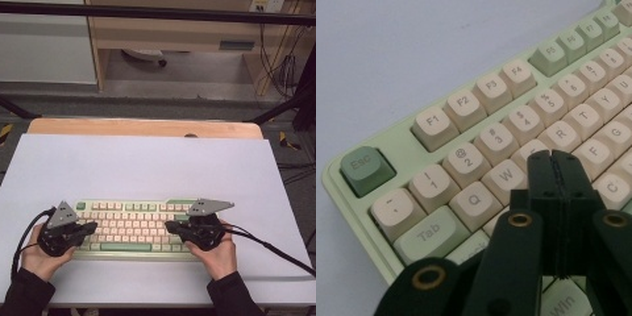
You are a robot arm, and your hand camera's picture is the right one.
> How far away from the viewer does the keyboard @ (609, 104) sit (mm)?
153
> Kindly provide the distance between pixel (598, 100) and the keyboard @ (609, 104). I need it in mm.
6
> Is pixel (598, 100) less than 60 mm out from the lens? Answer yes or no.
no
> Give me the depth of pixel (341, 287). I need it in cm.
14.6
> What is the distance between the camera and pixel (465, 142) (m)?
0.142
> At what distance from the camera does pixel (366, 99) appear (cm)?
21.7
